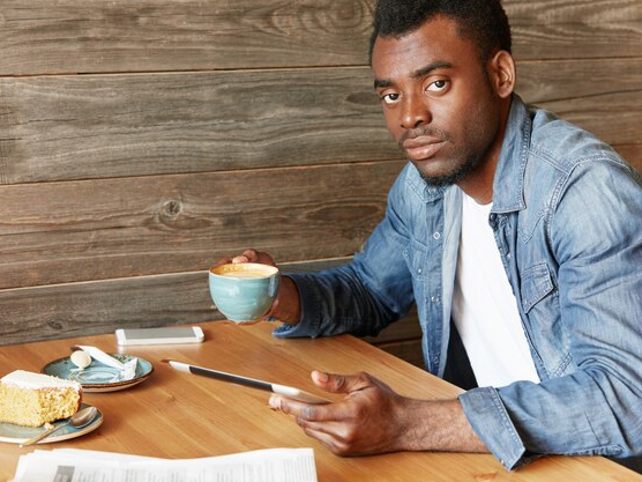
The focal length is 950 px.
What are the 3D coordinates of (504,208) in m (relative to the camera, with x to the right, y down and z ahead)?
(0.29, -0.05, 1.49)

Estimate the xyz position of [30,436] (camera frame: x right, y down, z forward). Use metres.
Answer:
(-0.36, 0.24, 1.19)

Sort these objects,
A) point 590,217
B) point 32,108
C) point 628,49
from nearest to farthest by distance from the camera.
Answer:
point 590,217 < point 32,108 < point 628,49

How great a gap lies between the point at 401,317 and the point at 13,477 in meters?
0.94

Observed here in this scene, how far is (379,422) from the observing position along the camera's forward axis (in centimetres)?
118

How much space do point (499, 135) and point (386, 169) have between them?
48 cm

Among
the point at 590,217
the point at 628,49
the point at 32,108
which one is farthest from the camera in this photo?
the point at 628,49

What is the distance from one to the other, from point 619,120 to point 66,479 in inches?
64.0

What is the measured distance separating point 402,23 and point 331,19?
0.42 m

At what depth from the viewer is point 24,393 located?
1.22 metres

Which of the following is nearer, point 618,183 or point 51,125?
point 618,183

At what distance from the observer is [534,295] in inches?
57.5

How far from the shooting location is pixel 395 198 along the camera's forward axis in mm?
1831

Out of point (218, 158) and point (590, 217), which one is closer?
point (590, 217)

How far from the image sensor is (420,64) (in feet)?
4.88

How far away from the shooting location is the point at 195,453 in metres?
1.17

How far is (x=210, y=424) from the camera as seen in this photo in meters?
1.27

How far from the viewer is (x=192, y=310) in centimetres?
190

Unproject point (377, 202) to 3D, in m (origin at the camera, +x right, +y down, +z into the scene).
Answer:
(0.12, -0.08, 2.04)

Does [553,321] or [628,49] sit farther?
[628,49]

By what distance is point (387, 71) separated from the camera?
60.3 inches

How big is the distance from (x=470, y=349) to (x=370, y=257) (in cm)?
27

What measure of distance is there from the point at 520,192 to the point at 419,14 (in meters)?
0.32
